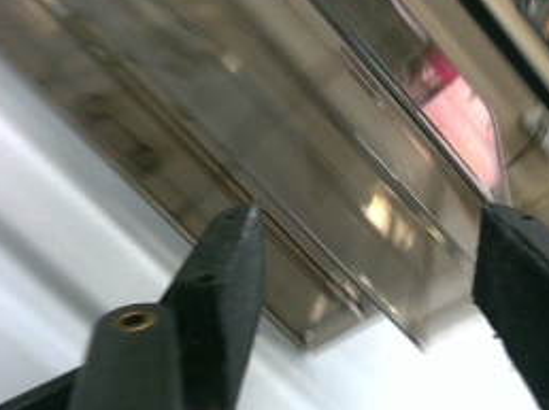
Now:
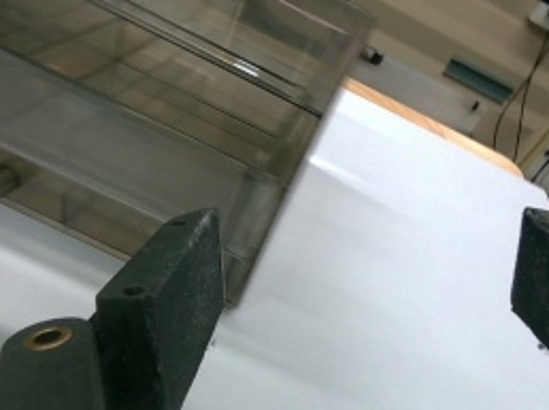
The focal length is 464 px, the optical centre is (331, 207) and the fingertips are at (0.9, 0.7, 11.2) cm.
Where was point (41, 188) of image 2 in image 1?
[172, 182]
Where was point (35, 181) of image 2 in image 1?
[168, 174]
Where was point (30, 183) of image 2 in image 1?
[164, 175]
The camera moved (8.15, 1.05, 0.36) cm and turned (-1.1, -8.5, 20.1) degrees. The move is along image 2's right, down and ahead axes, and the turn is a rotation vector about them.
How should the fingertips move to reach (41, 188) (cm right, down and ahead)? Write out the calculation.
In image 1: (172, 182)
Lens distortion: small
With the camera's turn undone = (172, 182) rotated by (1.1, 8.5, -20.1) degrees = (244, 217)
Shift in x = 244 − 41 = 203 px
Pixels from centre = 244 − 331 = -87 px
Depth = (focal length × move right − pixels from centre × move ahead) / shift = (464 × 8.15 − (-87) × 0.36) / 203 = (3781.6 − (-31.32)) / 203 = 3812.92 / 203 = 18.8 cm
Right of the camera = (x − centre x) × depth / focal length = (41 − 331) × 18.8 / 464 = -11.8 cm
Down from the camera = (y − centre y) × depth / focal length = (188 − 207) × 18.8 / 464 = -0.8 cm
From the fingertips = (right, down, depth) − fingertips = (-11.8, -0.8, 18.8) − (0.9, 0.7, 11.2) = (-12.7, -1.5, 7.6) cm
Would the fingertips close on that exact spot? no
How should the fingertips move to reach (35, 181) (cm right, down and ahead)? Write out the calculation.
In image 1: (168, 174)
Lens distortion: small
With the camera's turn undone = (168, 174) rotated by (1.1, 8.5, -20.1) degrees = (238, 211)
Shift in x = 238 − 35 = 203 px
Pixels from centre = 238 − 331 = -93 px
Depth = (focal length × move right − pixels from centre × move ahead) / shift = (464 × 8.15 − (-93) × 0.36) / 203 = (3781.6 − (-33.48)) / 203 = 3815.08 / 203 = 18.8 cm
Right of the camera = (x − centre x) × depth / focal length = (35 − 331) × 18.8 / 464 = -12.0 cm
Down from the camera = (y − centre y) × depth / focal length = (181 − 207) × 18.8 / 464 = -1.1 cm
From the fingertips = (right, down, depth) − fingertips = (-12.0, -1.1, 18.8) − (0.9, 0.7, 11.2) = (-12.9, -1.8, 7.6) cm
Would the fingertips close on that exact spot? no
